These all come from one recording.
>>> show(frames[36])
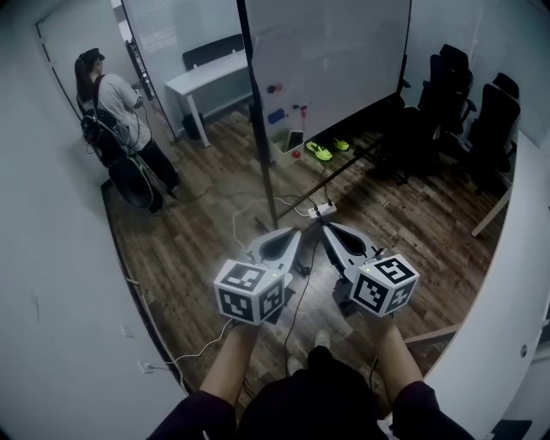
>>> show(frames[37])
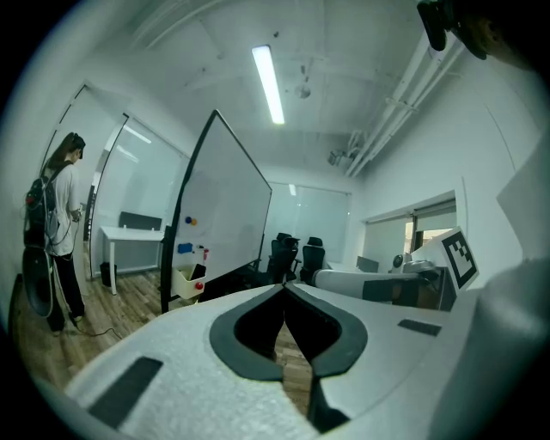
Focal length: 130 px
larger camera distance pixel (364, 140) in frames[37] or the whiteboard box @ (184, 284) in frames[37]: pixel (364, 140) in frames[37]
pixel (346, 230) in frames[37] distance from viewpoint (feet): 8.8
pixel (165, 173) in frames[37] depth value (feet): 6.2
